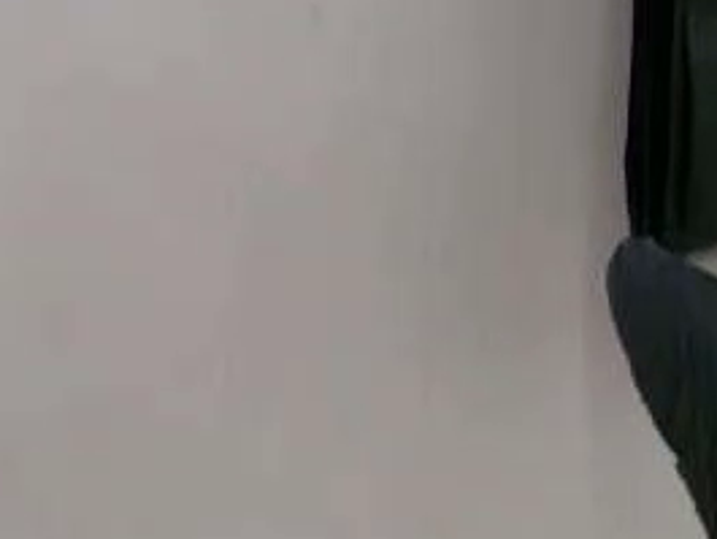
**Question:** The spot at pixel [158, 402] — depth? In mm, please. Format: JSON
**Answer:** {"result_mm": 546}

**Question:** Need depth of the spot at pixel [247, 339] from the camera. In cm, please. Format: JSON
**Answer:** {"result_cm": 53.8}

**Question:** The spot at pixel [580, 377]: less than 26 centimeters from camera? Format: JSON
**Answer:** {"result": false}

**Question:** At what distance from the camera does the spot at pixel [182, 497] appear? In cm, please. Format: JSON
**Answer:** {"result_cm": 56.1}

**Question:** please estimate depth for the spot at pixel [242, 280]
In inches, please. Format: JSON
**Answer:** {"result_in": 20.9}

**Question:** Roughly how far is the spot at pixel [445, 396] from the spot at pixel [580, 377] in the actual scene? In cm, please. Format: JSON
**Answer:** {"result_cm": 7.8}

